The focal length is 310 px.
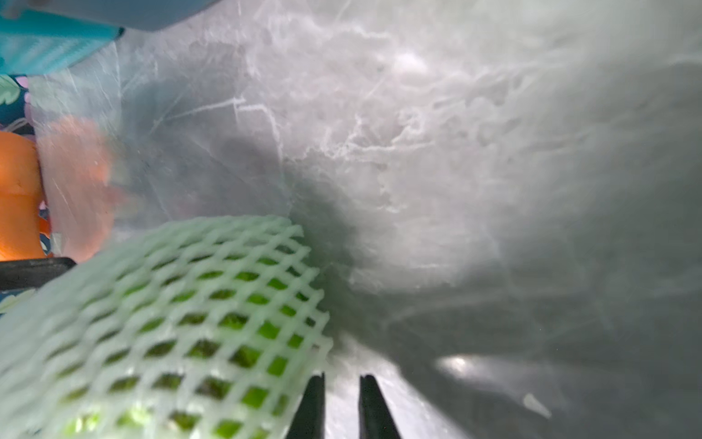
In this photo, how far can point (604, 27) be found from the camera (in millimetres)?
67

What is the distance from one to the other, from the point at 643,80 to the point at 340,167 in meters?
0.078

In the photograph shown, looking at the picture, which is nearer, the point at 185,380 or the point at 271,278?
the point at 185,380

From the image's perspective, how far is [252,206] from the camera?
142 mm

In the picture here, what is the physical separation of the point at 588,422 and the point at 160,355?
108 mm

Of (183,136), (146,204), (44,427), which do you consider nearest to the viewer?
(44,427)

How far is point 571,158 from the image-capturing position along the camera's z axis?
7.3 centimetres

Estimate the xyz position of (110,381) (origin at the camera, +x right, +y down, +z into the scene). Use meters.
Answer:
(-0.061, 0.038, 0.073)

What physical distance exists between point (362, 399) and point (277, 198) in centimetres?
8.0

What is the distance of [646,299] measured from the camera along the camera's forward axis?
2.70 inches

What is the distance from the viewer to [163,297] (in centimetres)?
8.7

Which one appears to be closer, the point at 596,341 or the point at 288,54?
the point at 596,341

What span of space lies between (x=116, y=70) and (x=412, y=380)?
0.279 meters

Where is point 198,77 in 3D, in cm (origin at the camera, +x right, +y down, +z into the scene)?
(-8.1, -7.0, 15.7)

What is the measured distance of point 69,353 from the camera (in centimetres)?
7.6

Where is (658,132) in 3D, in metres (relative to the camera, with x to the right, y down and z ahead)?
(0.061, -0.016, 0.064)

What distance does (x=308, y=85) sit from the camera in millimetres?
114

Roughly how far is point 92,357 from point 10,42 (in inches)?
8.65

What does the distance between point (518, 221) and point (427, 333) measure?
0.042 m

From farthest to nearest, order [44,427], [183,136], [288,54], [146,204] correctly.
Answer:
[146,204] → [183,136] → [288,54] → [44,427]

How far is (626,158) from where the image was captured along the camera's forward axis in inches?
2.66

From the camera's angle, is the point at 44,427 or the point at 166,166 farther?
the point at 166,166

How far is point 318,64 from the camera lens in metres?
0.110
